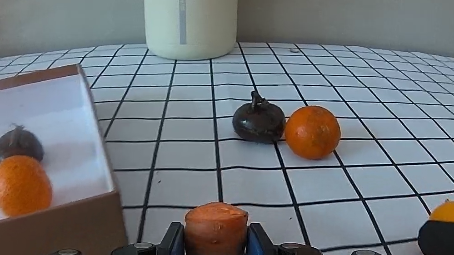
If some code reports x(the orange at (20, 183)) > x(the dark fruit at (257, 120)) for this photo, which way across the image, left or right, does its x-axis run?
left
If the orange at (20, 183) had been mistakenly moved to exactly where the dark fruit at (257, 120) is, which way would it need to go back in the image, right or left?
left
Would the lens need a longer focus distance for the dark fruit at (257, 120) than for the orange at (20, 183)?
yes
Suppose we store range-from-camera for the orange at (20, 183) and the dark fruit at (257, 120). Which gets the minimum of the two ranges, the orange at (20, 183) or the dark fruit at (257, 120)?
the orange
